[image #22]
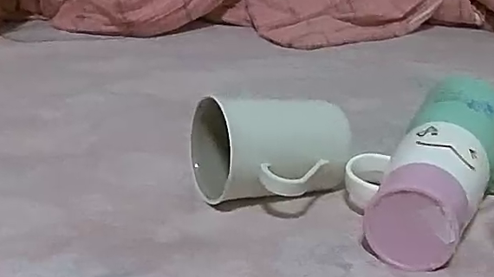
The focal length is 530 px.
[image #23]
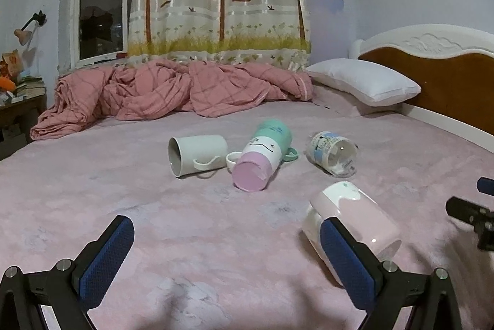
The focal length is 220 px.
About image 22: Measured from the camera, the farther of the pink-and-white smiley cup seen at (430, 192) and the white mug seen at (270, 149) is the white mug.
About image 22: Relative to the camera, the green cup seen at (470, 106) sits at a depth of 42.9cm.
